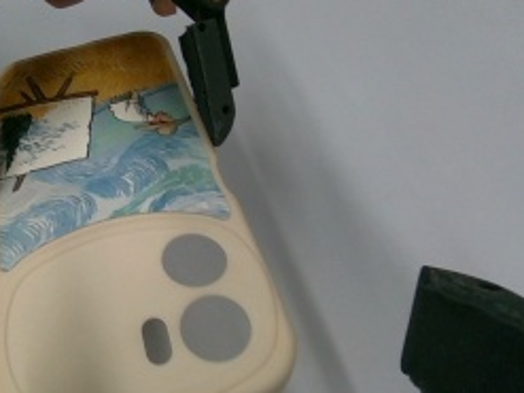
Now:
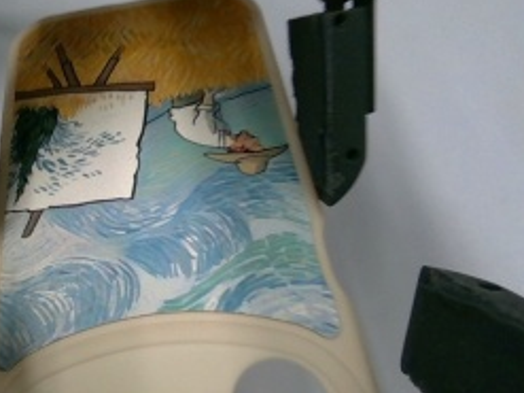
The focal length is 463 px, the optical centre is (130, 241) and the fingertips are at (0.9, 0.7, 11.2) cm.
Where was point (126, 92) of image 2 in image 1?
[78, 98]
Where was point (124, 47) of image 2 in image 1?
[74, 72]
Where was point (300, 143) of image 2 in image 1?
[197, 112]
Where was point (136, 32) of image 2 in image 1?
[83, 63]
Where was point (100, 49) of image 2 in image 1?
[58, 76]
